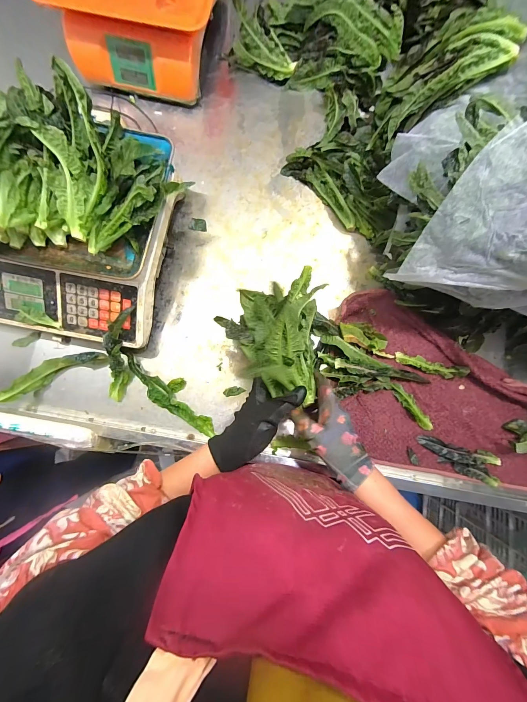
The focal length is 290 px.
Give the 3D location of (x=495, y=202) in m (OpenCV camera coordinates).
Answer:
(0.260, -0.167, 0.320)

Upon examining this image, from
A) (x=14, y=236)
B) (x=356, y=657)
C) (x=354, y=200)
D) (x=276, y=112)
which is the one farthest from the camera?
(x=276, y=112)

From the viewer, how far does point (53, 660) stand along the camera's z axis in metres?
0.146

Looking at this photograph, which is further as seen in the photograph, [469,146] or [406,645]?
[469,146]

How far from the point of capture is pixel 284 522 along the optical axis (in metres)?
0.236

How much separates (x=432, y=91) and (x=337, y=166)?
15.4 cm

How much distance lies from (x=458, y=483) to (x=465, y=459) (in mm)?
43

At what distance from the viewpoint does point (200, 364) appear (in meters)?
0.507

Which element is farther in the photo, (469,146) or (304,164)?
(304,164)

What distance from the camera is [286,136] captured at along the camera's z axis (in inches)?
22.13

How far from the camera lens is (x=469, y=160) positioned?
319 millimetres

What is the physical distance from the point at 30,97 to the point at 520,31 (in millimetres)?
622

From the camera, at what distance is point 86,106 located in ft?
1.102

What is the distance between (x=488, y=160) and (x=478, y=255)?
9.9cm

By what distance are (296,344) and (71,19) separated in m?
0.647

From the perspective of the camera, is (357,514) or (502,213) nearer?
(357,514)

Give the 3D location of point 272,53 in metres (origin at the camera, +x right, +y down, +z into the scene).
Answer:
(0.017, -0.568, 0.545)

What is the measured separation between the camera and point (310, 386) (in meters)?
0.419

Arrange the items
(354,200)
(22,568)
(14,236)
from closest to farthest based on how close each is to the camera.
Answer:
(22,568)
(14,236)
(354,200)

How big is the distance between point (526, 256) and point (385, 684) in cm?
41.0

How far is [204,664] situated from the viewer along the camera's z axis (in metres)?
0.151

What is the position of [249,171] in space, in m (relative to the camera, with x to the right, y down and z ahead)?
(-0.028, -0.348, 0.553)

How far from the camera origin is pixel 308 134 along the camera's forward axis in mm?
564
